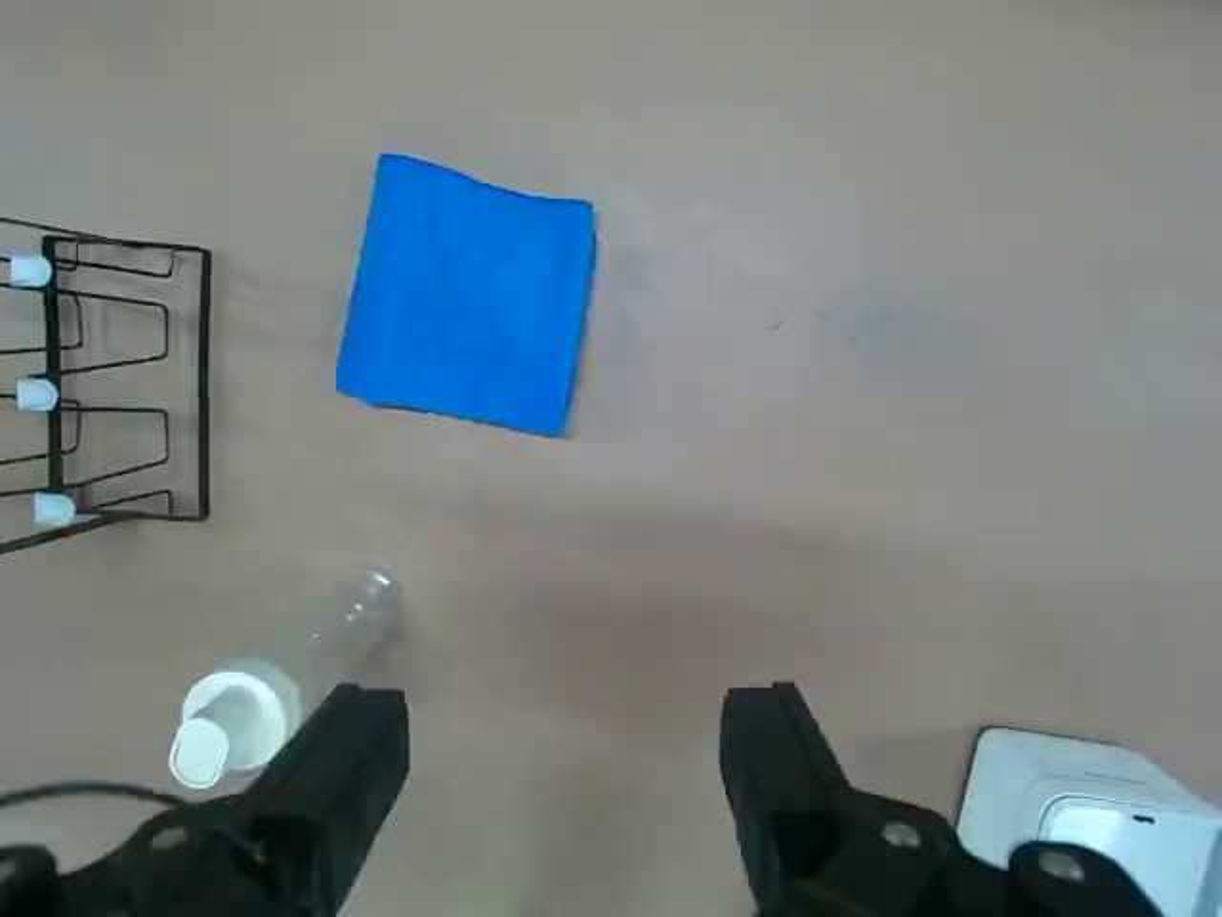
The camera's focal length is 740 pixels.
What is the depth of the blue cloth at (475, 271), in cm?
57.1
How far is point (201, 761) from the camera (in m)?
0.394
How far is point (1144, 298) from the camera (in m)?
0.594
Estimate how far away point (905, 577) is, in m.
0.627
